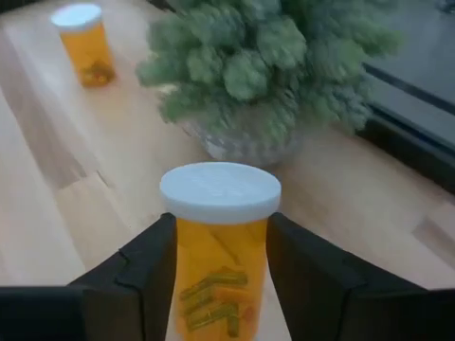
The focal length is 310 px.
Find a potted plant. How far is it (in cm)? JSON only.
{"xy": [268, 65], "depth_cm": 14.0}
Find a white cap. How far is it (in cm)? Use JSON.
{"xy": [220, 193], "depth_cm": 10.0}
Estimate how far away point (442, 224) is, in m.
0.194
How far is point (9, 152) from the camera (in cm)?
26.6
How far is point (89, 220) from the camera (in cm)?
21.6
